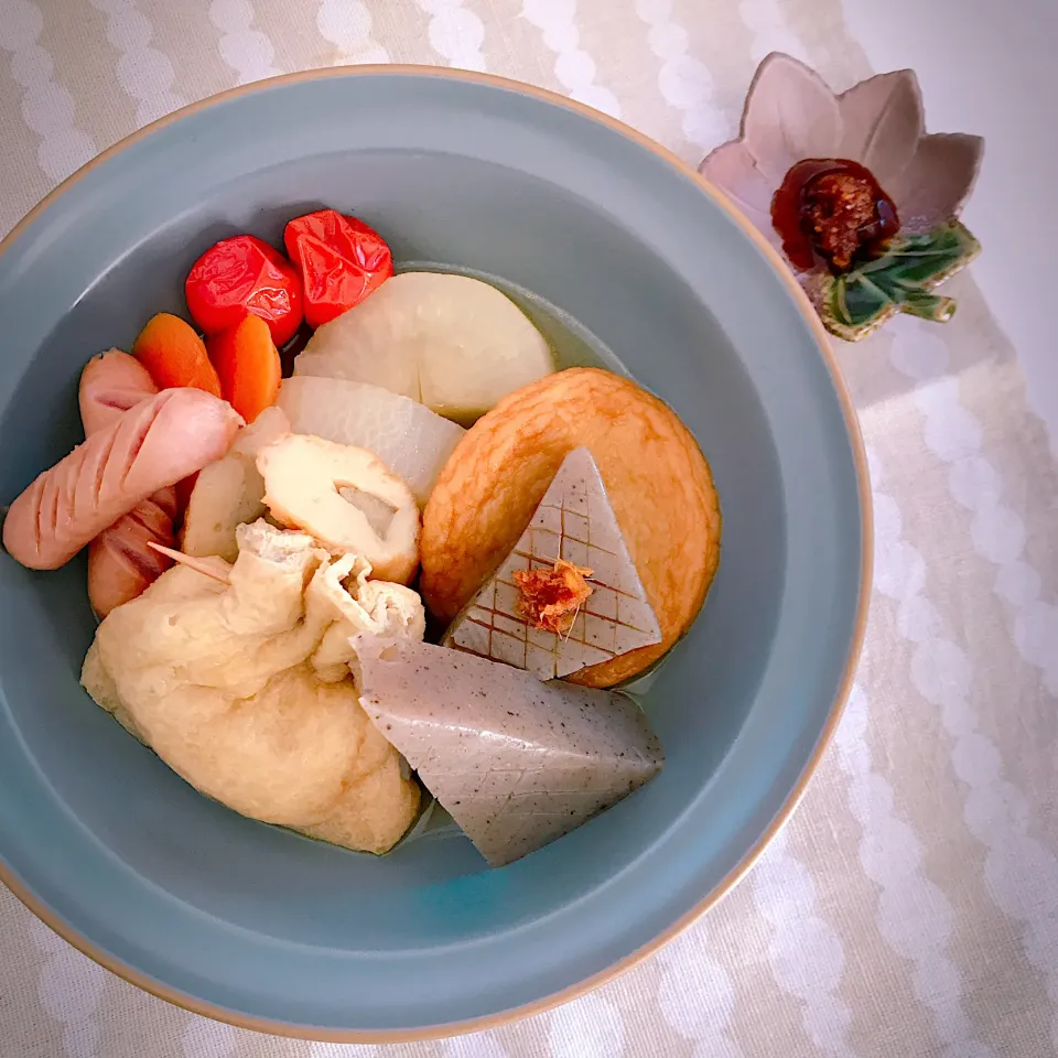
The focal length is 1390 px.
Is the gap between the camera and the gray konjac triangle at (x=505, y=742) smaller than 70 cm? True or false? True
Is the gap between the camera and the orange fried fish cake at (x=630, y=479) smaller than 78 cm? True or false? True
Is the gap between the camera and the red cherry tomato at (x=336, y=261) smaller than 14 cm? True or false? False
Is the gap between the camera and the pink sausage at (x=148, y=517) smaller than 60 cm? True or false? True
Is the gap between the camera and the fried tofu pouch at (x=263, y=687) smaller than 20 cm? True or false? False
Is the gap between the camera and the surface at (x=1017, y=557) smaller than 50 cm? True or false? True
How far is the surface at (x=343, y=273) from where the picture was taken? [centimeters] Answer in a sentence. It's 32.3 cm away.
